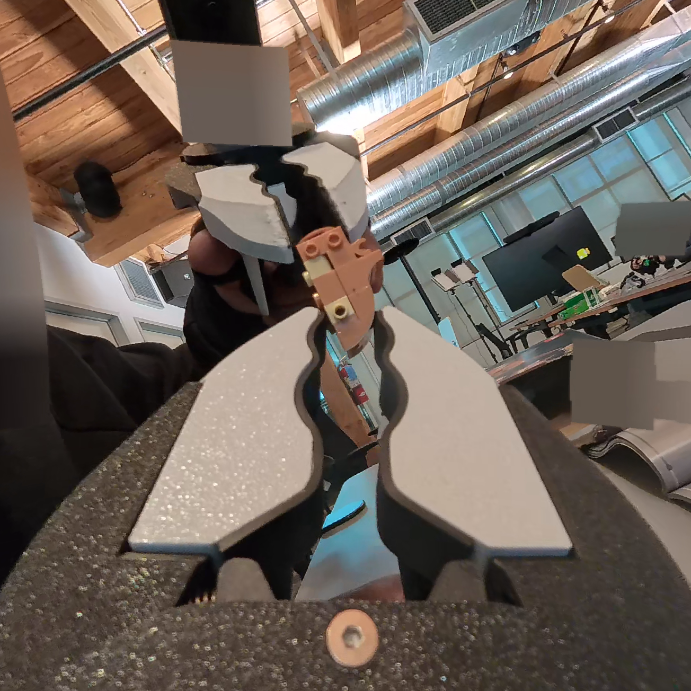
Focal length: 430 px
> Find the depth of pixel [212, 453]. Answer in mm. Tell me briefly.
Roughly 78 millimetres from the viewpoint.
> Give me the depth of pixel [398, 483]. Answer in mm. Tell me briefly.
73 millimetres from the camera.
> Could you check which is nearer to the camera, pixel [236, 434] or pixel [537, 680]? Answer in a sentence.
I'd say pixel [537, 680].
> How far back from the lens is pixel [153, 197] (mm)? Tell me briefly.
Maybe 3447 millimetres.
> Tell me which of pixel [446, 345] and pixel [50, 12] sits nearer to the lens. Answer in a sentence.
I'd say pixel [446, 345].
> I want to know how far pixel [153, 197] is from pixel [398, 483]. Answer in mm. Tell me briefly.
Around 3899 millimetres.
